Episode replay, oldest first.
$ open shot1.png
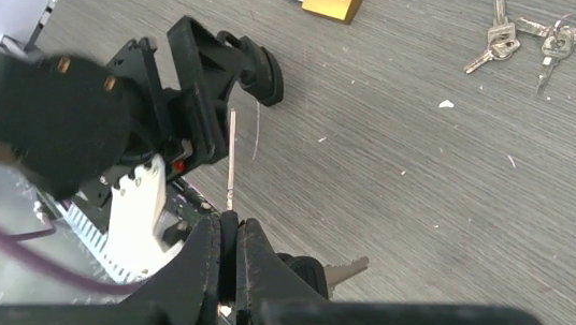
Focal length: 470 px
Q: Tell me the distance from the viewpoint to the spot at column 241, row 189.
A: 18 inches
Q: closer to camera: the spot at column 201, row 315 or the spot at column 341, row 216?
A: The spot at column 201, row 315
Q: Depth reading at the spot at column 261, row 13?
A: 19 inches
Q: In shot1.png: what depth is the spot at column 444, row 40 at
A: 15 inches
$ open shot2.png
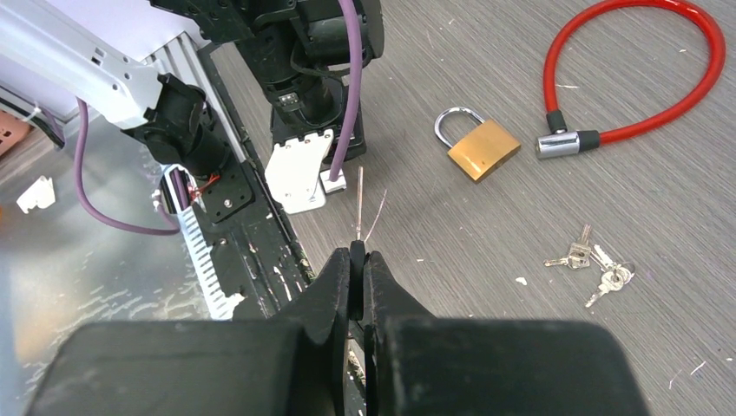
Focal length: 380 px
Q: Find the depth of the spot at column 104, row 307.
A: 20 inches
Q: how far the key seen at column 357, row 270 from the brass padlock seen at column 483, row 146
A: 14 inches
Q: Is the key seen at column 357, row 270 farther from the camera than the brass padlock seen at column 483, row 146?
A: Nope
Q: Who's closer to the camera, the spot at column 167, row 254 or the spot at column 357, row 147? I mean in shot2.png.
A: The spot at column 357, row 147
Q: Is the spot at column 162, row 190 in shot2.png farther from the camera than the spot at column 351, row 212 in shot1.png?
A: Yep
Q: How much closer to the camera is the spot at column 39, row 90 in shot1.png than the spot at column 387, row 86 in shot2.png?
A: 14 inches
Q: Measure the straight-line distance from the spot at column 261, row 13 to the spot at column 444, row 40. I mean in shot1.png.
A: 7 inches
